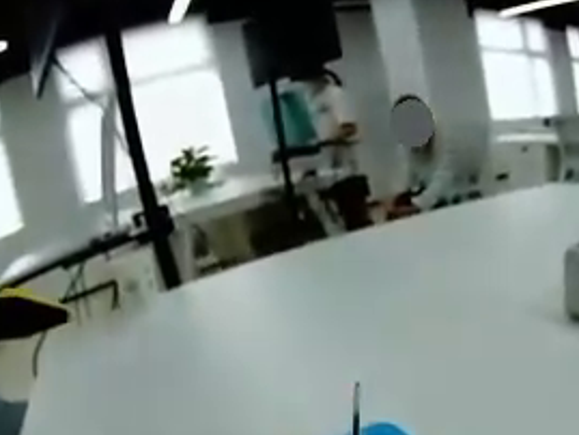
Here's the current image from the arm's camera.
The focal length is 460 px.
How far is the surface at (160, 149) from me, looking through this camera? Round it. Depth: 4.1 m.
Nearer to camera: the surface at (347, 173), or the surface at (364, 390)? The surface at (364, 390) is nearer the lens.
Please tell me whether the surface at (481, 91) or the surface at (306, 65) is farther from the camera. Probably the surface at (481, 91).
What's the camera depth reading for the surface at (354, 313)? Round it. It's roughly 0.5 m from the lens.
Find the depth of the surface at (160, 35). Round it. 4.0 m.
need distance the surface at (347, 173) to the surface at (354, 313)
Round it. My estimate is 1.8 m.
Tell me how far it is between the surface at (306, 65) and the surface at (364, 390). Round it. Estimated: 1.7 m.
